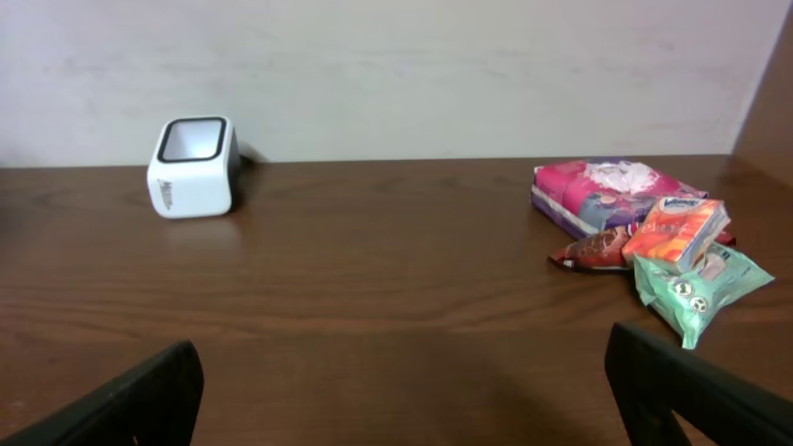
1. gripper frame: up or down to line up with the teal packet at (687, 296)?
down
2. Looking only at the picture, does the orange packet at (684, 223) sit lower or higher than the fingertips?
higher
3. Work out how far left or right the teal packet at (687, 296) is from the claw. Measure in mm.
right: 225 millimeters
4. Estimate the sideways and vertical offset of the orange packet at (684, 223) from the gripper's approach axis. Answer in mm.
right: 246 millimeters, then down: 71 millimeters
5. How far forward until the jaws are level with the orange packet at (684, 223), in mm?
238 millimeters
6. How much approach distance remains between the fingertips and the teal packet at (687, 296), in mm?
185 millimeters
